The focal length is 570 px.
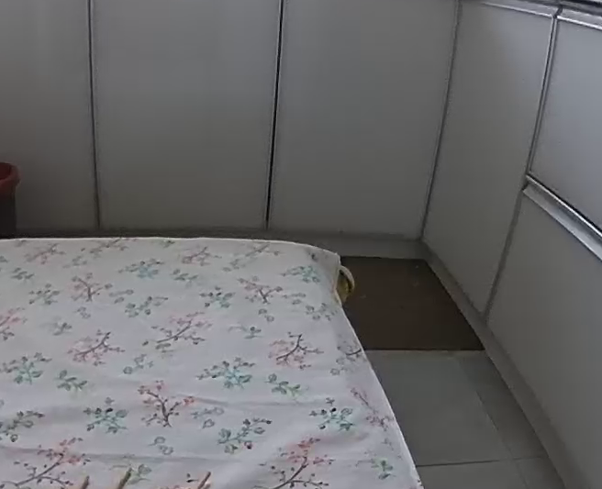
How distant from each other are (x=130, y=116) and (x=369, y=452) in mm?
956

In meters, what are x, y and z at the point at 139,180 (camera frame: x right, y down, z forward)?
(-0.360, -0.152, 1.245)

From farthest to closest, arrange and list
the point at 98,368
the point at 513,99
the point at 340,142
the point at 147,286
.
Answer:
the point at 340,142, the point at 513,99, the point at 147,286, the point at 98,368

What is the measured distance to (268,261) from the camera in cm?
72.4

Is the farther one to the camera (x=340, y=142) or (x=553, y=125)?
(x=340, y=142)

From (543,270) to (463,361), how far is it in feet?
1.002

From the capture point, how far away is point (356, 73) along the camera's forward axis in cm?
123.1

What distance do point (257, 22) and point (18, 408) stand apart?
950mm

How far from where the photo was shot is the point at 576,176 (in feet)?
2.731

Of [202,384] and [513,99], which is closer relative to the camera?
[202,384]

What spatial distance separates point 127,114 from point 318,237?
54.2cm

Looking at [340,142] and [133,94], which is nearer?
[133,94]

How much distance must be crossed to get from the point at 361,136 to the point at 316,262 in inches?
24.24

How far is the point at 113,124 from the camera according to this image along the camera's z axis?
3.864 feet

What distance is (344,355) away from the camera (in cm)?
58.0

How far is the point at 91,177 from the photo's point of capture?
3.999 feet

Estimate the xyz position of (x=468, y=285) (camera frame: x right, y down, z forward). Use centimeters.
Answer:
(36.5, 7.8, 119.4)

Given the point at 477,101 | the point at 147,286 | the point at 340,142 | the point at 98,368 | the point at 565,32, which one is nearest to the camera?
the point at 98,368

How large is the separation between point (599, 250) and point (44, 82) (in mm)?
1096

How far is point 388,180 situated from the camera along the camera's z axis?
4.459 feet

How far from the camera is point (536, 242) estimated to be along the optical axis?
0.948 m

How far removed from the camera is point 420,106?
128.7 cm

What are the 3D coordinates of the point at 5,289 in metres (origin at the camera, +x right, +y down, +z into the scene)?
(-0.343, 0.044, 0.599)
